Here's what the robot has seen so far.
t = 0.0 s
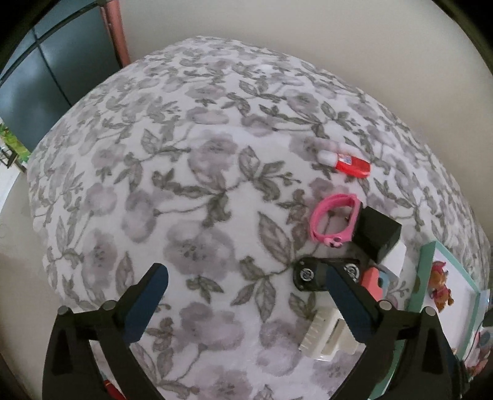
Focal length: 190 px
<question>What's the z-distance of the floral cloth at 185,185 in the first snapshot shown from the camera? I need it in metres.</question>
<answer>about 0.205 m</answer>
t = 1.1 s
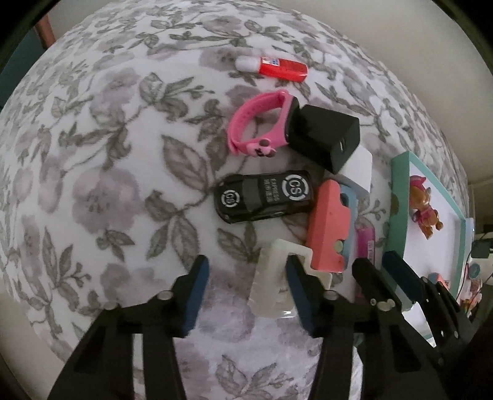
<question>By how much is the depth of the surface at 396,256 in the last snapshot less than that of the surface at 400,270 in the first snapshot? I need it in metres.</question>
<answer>0.027 m</answer>
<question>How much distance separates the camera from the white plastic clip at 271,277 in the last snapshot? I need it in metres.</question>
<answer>about 0.108 m</answer>
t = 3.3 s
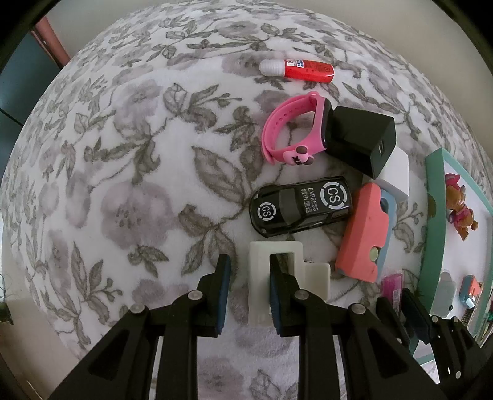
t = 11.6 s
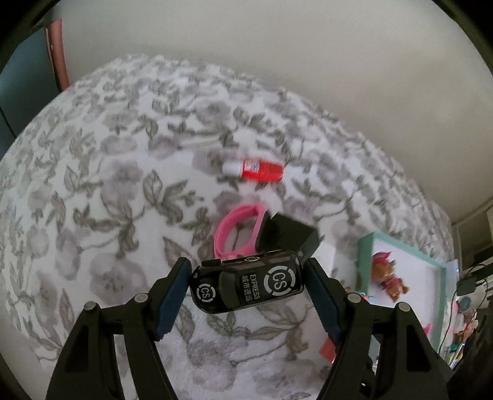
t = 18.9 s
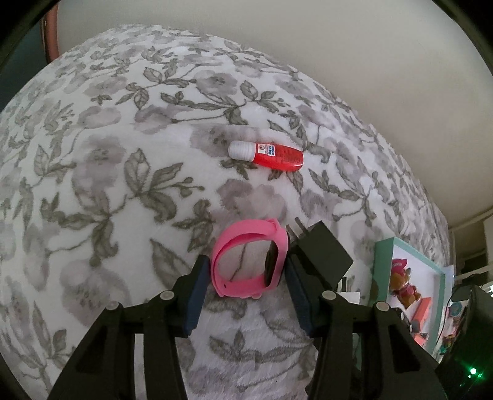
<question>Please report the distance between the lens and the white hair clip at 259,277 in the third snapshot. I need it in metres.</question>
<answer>about 0.101 m</answer>
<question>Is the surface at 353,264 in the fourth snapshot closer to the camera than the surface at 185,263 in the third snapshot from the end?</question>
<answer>no</answer>
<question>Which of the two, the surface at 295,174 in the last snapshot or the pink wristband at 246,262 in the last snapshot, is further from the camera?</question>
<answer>the surface at 295,174 in the last snapshot</answer>
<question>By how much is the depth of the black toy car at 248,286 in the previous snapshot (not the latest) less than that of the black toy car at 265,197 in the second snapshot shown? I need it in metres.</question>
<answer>0.020 m</answer>
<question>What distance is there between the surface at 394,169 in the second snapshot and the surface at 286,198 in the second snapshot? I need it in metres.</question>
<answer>about 0.163 m</answer>
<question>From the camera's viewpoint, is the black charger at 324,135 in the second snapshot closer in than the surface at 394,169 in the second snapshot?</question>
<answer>yes</answer>
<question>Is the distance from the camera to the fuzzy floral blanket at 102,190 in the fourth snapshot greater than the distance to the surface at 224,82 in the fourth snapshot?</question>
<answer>no</answer>
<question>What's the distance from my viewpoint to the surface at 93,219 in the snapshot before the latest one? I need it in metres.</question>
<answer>about 0.170 m</answer>
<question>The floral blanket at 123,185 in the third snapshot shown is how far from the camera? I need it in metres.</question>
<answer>about 0.135 m</answer>
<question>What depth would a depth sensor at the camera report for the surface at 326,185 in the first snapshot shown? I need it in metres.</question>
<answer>about 0.212 m</answer>
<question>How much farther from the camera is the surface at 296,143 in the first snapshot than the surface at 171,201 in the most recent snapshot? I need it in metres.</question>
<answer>0.078 m</answer>
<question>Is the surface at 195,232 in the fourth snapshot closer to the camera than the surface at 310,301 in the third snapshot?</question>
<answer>no</answer>
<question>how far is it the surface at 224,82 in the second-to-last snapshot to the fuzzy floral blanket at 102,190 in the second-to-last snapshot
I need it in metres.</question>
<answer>about 0.319 m</answer>
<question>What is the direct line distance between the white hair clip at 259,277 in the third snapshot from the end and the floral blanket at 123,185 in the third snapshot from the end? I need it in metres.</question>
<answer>about 0.131 m</answer>
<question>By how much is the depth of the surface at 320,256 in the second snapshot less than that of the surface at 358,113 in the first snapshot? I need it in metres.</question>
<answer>0.151 m</answer>
